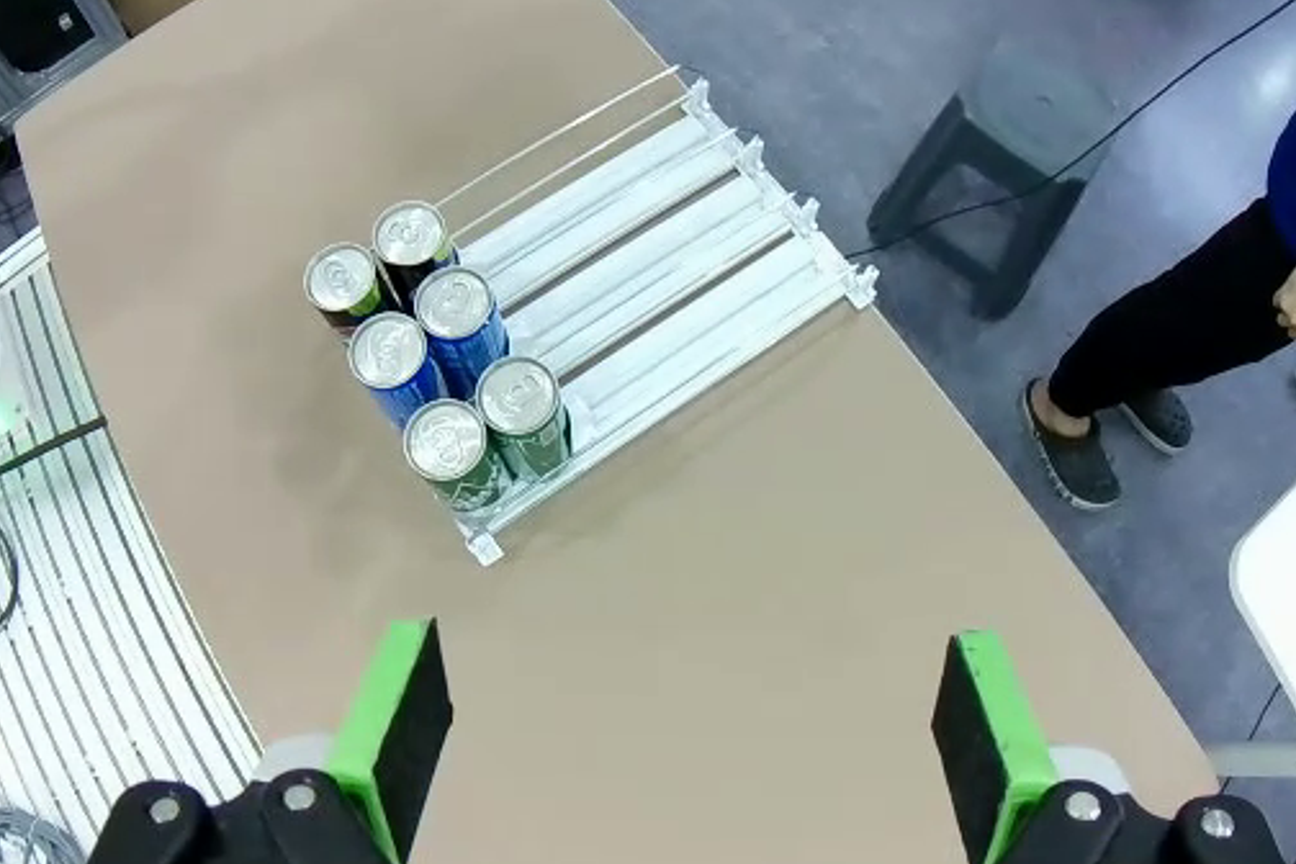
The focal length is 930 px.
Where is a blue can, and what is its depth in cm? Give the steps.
Pixel: (459, 315)
Endpoints: (430, 343), (500, 317)
Span in the image = √((500 − 430)² + (343 − 317)²) = 75 px
True span ≈ 4.8 cm
Distance from the camera = focal length × true span / span in the image = 930 × 4.8 / 75 = 59.5 cm
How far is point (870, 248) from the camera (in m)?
1.766
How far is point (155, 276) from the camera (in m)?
0.740
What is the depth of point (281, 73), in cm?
81.4
